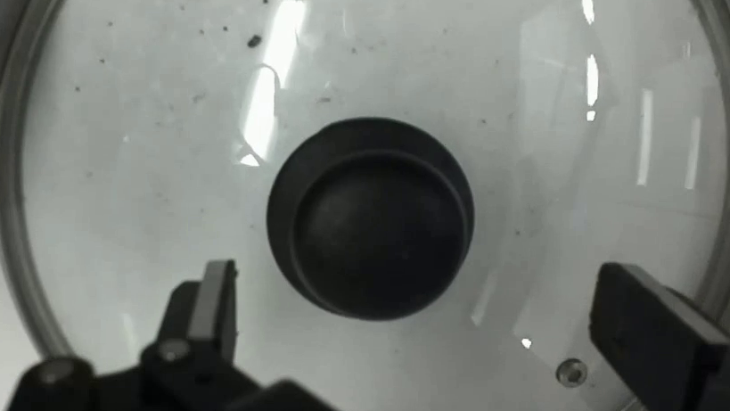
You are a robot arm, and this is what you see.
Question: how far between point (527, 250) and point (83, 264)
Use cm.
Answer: ~15.5 centimeters

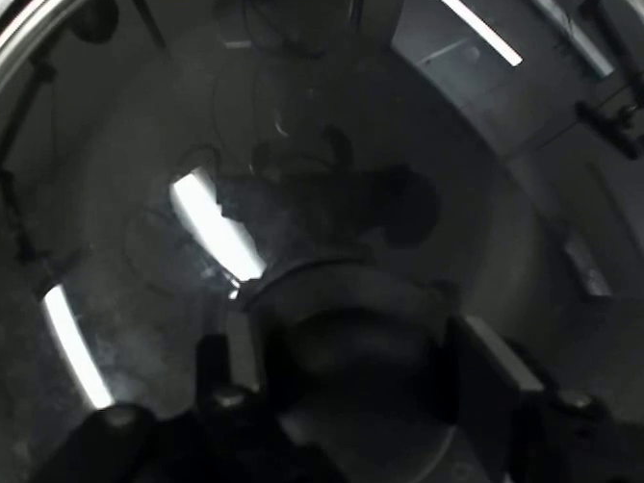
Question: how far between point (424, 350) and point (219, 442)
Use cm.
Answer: ~6.3 centimeters

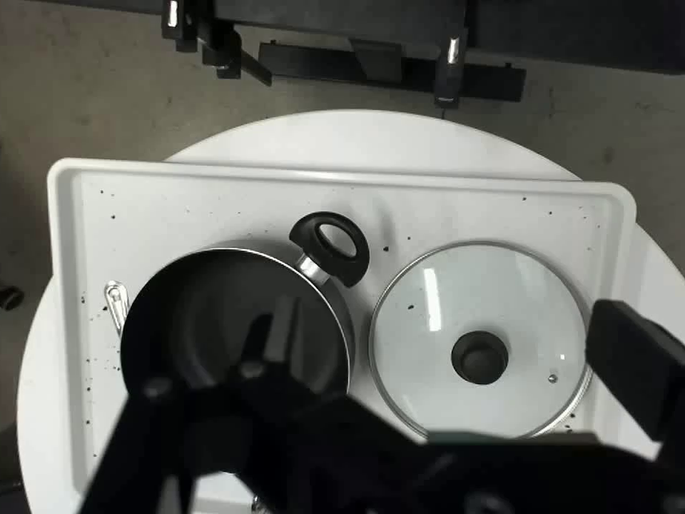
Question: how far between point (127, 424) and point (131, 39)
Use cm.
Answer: ~154.1 centimeters

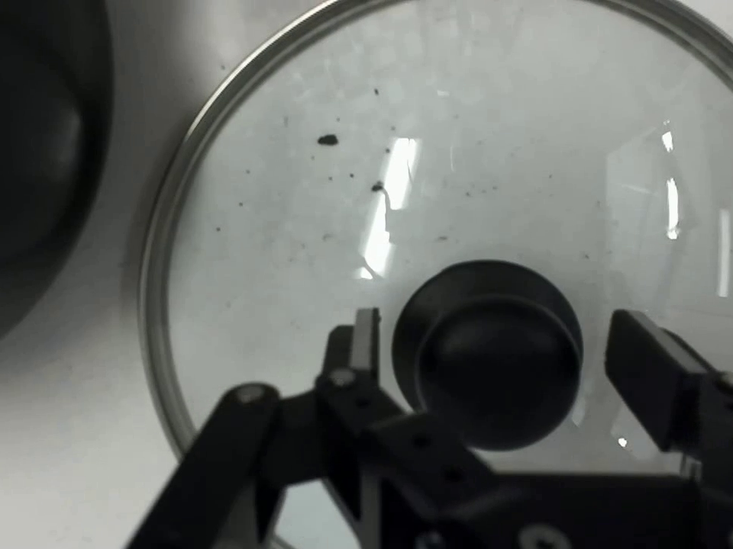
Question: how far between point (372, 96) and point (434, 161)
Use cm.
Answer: ~3.1 centimeters

